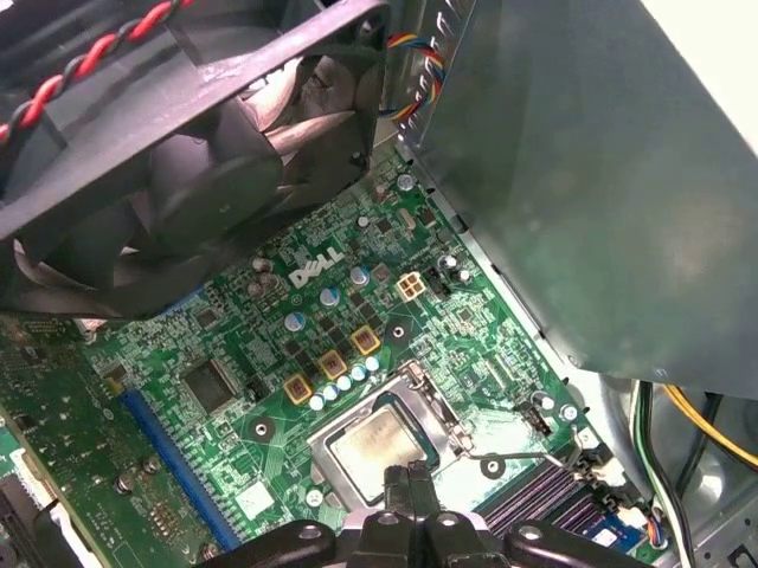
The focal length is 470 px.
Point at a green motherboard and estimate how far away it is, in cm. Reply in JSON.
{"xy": [370, 296], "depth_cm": 21.8}
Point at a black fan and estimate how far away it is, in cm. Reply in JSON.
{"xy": [182, 206], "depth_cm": 10.7}
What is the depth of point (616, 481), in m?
0.202
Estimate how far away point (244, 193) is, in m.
0.121
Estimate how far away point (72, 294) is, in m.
0.119
